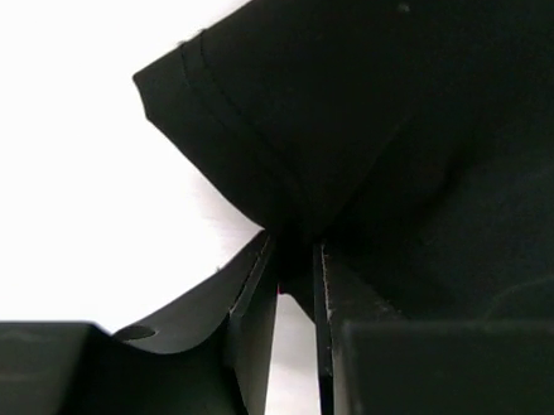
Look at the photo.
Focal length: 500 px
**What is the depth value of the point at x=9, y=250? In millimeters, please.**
About 184 mm.

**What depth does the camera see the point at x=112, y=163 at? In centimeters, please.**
About 14.8 cm.

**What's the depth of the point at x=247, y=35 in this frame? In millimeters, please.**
About 122 mm.

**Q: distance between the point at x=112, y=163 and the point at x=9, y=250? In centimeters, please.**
About 6.6 cm.

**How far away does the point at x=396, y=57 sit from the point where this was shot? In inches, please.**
About 4.6 in.

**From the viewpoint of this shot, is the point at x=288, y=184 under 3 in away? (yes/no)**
No.

